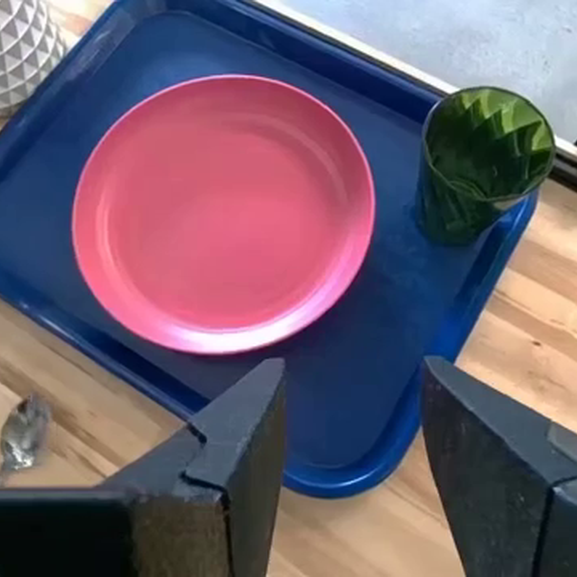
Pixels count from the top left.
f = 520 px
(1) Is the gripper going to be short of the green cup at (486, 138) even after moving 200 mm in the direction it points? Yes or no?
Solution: yes
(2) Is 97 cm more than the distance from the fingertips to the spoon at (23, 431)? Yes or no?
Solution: yes
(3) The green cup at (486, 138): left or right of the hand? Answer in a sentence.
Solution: Aligning the TCP with the green cup at (486, 138) requires a shift to the right.
